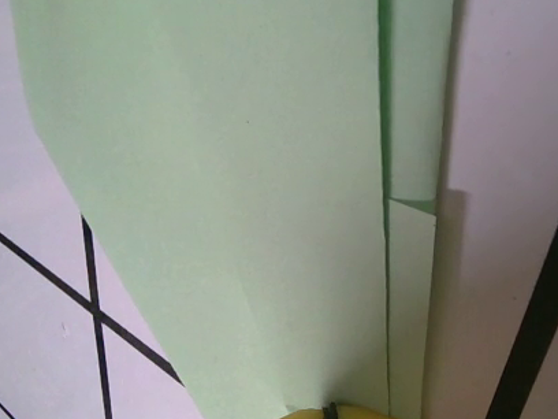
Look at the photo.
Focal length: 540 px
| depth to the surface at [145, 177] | 0.107m. |
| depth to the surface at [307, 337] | 0.089m. |
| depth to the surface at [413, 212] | 0.069m. |
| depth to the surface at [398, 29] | 0.062m. |
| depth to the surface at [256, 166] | 0.084m. |
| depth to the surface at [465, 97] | 0.060m. |
